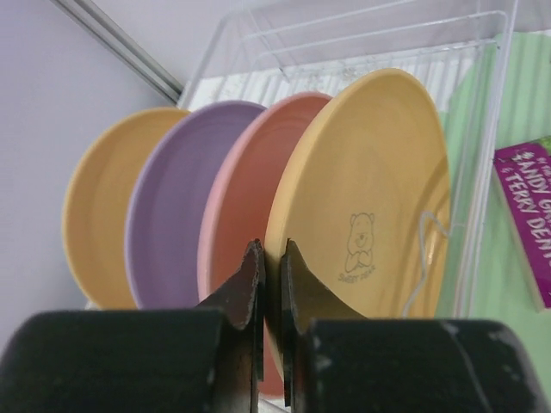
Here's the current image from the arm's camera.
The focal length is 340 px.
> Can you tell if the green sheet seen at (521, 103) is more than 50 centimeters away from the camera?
no
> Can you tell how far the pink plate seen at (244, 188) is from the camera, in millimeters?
166 millimeters
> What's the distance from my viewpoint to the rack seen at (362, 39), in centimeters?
39.9 centimeters
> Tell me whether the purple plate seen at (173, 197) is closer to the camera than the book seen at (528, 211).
yes
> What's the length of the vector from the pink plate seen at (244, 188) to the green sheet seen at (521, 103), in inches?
11.3 inches
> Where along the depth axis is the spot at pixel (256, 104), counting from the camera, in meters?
0.260 meters
